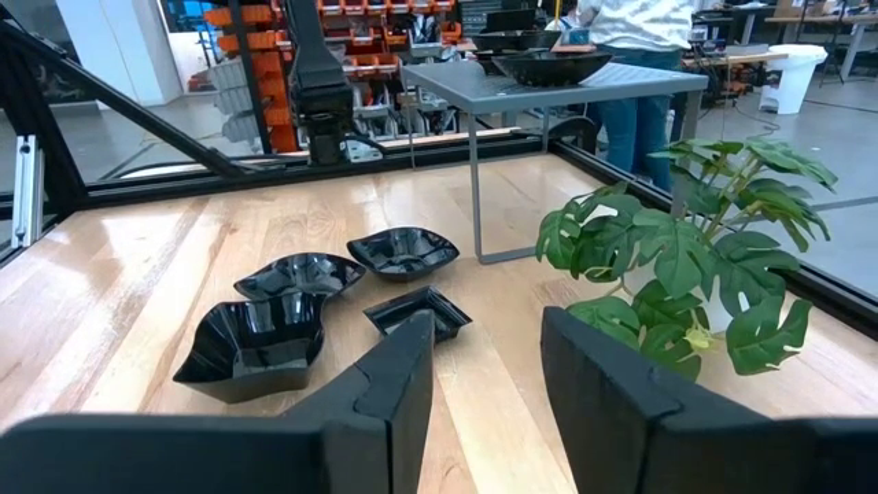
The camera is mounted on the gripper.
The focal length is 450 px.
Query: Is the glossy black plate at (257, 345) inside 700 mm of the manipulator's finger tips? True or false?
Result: True.
